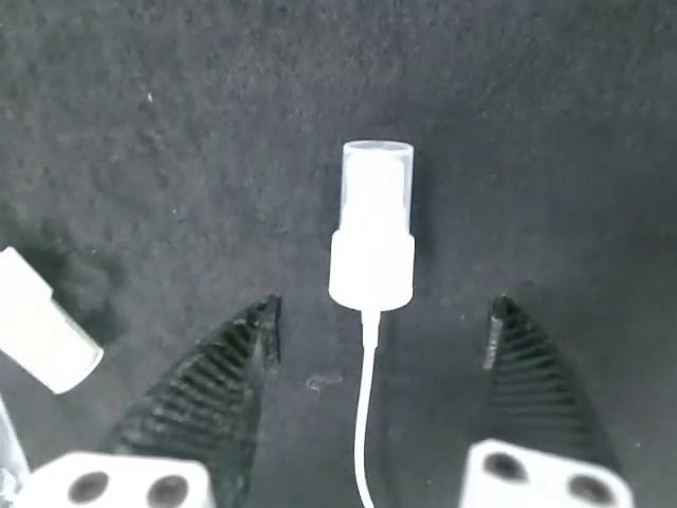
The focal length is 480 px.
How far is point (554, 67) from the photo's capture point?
11.8cm

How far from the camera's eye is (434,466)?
0.173 metres

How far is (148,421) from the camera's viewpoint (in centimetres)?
8.7

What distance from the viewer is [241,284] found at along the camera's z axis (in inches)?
5.66

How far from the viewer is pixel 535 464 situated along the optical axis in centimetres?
7.7

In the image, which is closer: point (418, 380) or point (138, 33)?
point (138, 33)

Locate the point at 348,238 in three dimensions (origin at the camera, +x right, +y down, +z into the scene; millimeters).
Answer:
(4, -2, 129)

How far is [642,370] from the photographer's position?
0.507 feet

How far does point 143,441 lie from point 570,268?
120 mm

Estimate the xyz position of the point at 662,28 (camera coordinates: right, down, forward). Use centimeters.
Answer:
(7.9, -5.2, 11.4)

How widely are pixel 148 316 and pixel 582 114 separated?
0.135 m

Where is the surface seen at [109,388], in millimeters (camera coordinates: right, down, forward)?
(-74, 47, 160)

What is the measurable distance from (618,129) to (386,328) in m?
0.083

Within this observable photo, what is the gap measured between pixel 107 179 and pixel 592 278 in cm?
14.0

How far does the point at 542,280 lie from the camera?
142 mm

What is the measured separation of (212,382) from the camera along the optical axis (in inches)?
3.87

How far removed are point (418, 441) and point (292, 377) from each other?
0.051 meters

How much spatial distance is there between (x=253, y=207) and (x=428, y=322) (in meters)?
0.064

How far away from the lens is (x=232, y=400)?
0.311 feet

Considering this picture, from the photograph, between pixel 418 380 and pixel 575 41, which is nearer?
pixel 575 41

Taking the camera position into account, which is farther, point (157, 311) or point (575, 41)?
point (157, 311)
